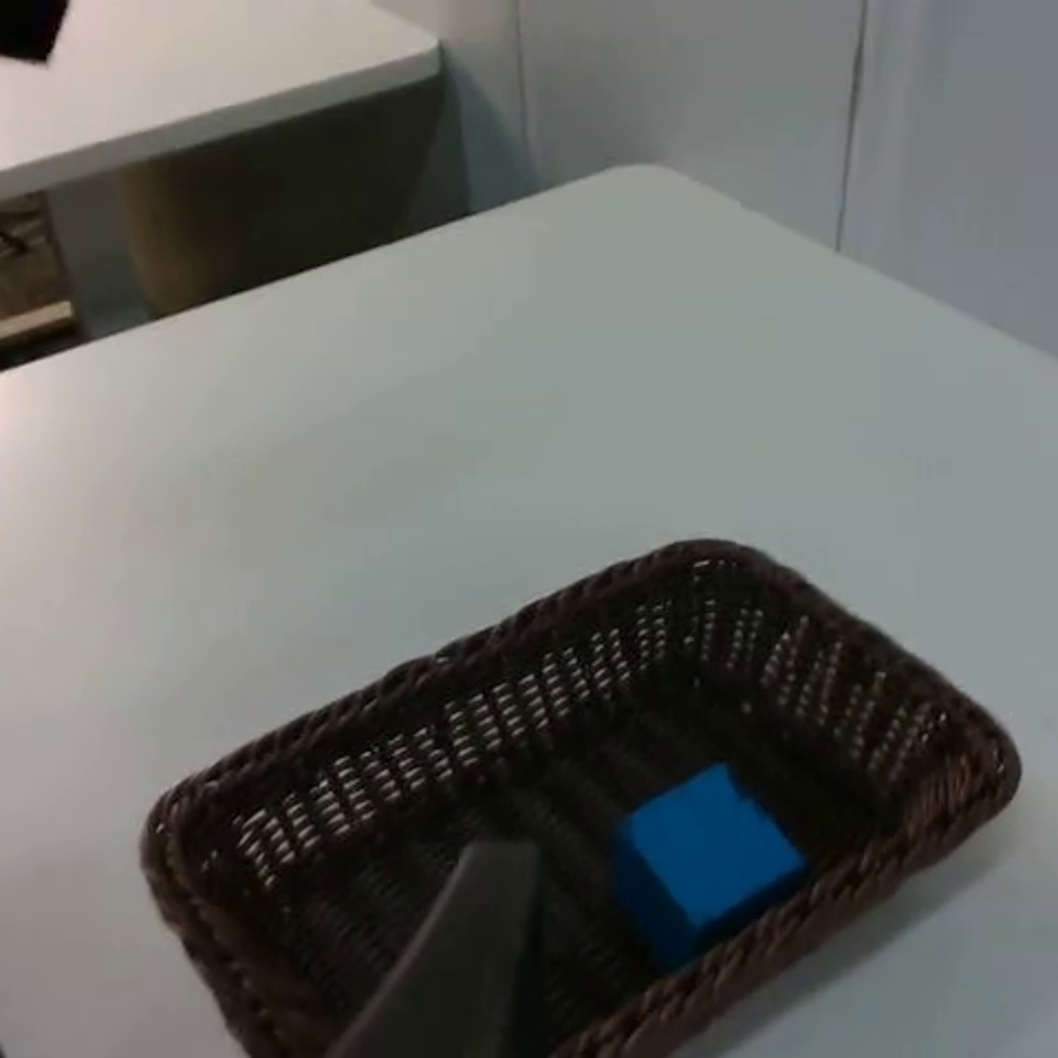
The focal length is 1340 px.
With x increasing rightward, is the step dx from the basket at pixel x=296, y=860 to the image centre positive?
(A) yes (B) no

A

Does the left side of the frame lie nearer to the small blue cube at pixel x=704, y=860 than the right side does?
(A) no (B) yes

A

